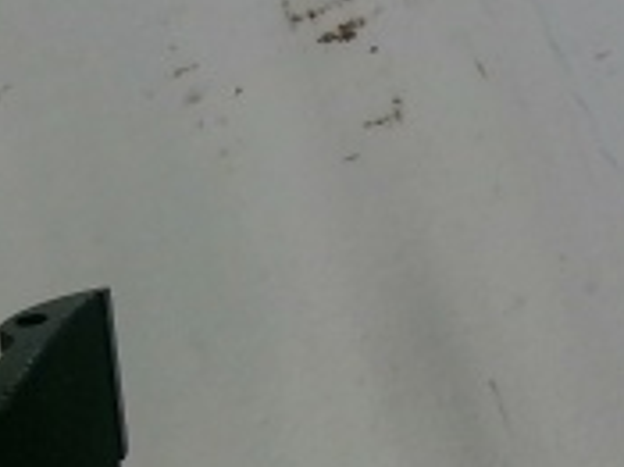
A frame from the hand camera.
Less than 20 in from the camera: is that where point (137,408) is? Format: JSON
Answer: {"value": true}
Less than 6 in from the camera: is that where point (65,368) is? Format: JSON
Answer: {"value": true}
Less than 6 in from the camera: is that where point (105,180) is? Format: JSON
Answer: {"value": false}
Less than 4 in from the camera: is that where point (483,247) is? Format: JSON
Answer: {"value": false}
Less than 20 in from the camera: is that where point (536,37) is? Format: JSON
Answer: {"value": true}
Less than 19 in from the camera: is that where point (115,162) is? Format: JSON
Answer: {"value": true}
